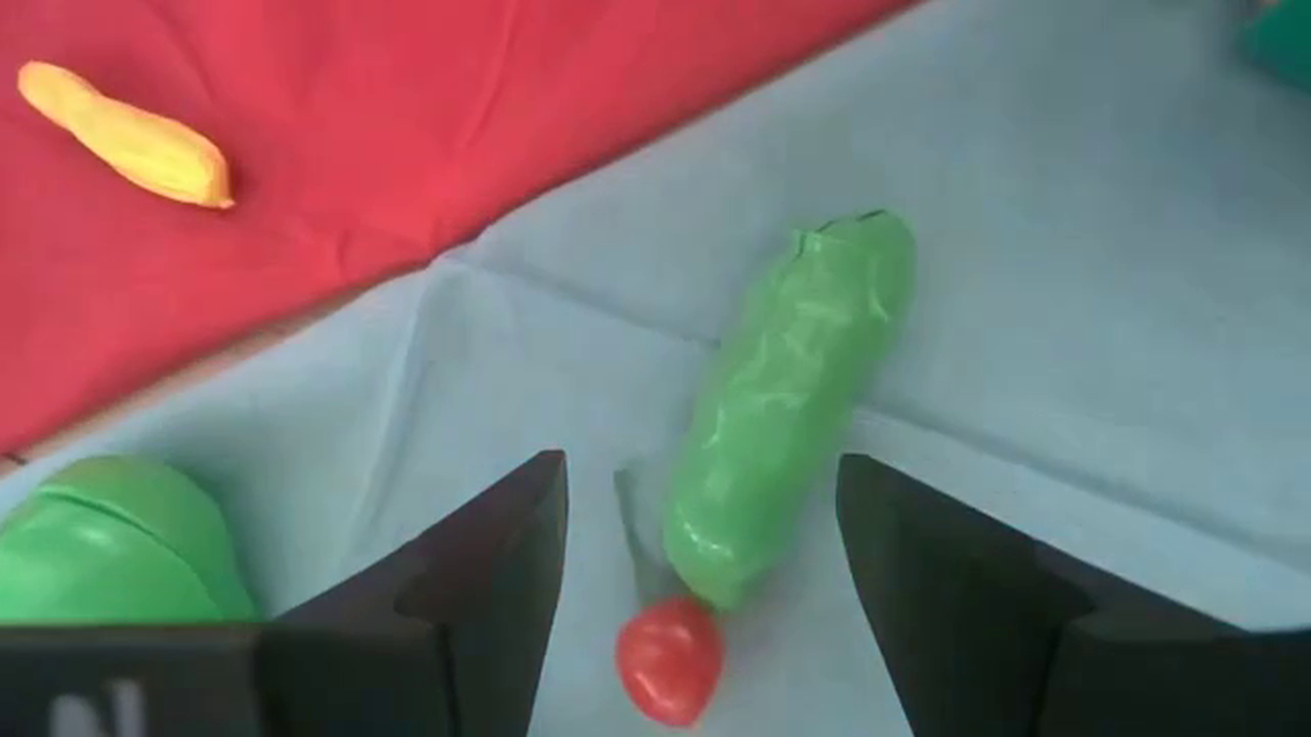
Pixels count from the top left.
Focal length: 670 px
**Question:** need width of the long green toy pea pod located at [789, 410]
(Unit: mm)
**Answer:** Just about 31 millimeters.

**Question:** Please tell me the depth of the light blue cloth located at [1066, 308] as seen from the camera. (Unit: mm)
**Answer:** 146 millimeters or so.

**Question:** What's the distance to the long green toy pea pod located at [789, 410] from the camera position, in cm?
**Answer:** About 13.1 centimeters.

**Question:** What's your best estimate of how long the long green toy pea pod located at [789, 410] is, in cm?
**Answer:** I'd guess 8.9 centimeters.

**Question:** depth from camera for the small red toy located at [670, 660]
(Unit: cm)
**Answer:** Roughly 13.9 centimeters.

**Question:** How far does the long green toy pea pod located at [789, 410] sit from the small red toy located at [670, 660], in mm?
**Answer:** Looks like 58 millimeters.

